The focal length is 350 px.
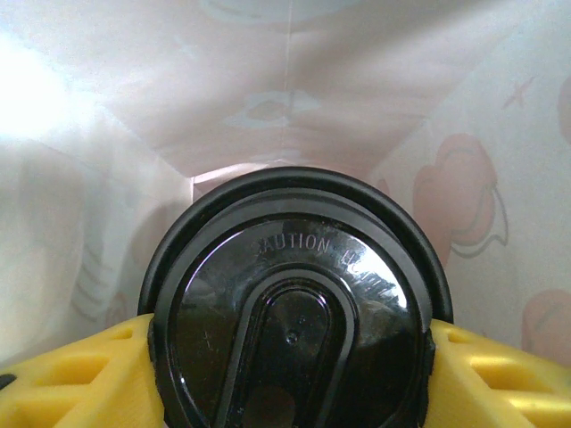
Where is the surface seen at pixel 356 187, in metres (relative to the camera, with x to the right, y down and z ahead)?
(0.018, -0.007, 0.090)

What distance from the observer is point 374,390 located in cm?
8.2

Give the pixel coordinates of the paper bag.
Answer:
[294,107]

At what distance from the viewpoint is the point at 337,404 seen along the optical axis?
3.15 inches

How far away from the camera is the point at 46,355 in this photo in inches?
2.77

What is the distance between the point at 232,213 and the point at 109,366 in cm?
4.0

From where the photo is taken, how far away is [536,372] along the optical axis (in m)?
0.067

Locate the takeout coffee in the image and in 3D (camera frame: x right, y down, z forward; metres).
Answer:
[294, 312], at (0.002, 0.024, 0.083)

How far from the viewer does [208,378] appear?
0.271 ft

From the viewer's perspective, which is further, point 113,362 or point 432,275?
point 432,275

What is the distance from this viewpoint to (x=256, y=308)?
0.083 metres

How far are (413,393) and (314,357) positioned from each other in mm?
25

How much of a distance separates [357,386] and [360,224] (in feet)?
0.126

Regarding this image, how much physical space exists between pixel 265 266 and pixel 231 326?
1.7 cm

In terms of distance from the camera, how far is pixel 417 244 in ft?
0.304

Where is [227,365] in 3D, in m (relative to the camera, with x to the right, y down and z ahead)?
(-0.014, 0.036, 0.082)

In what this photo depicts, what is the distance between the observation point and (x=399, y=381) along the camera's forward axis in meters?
0.082
